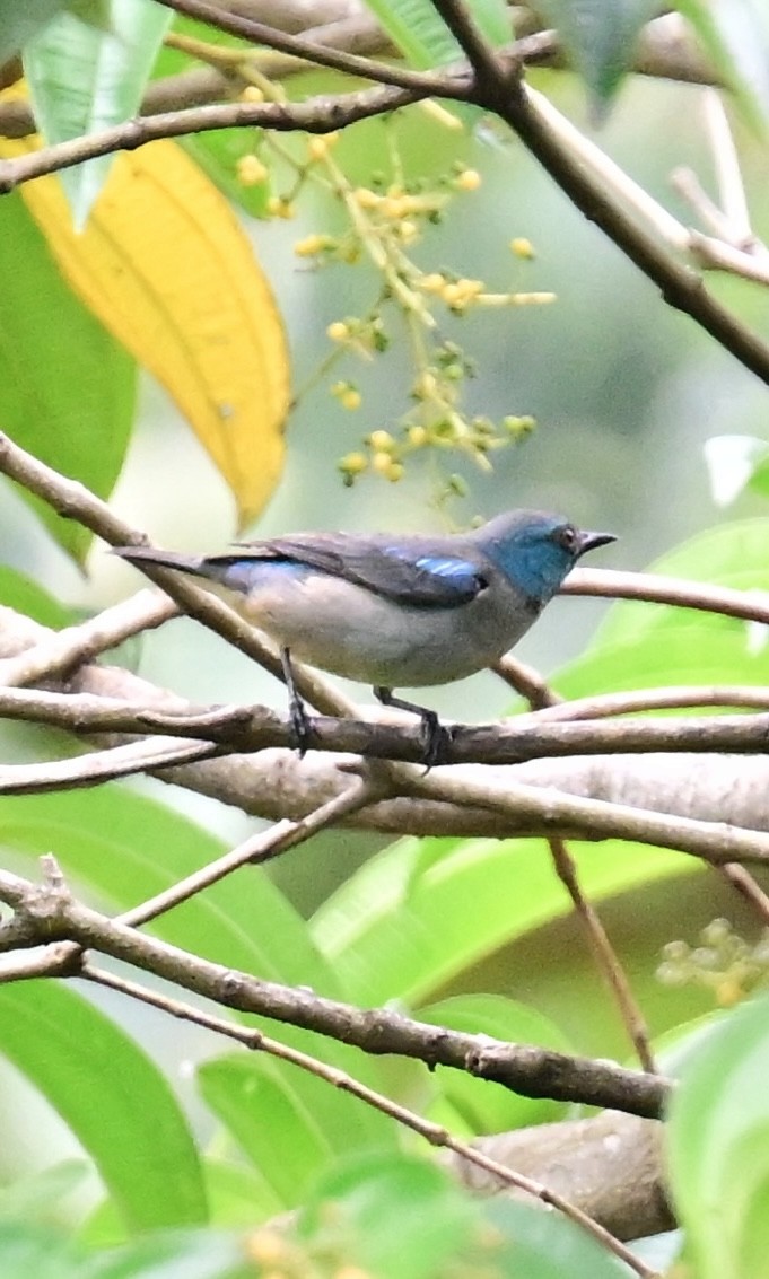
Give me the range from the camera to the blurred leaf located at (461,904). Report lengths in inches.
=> The depth is 24.0 in.
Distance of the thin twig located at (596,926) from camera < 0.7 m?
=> Yes
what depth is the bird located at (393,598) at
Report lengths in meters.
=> About 0.608 m from the camera.
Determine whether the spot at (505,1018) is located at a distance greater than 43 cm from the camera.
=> Yes
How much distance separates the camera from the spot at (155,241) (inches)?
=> Around 24.3 in.
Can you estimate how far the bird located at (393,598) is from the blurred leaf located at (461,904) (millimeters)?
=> It's about 78 mm.
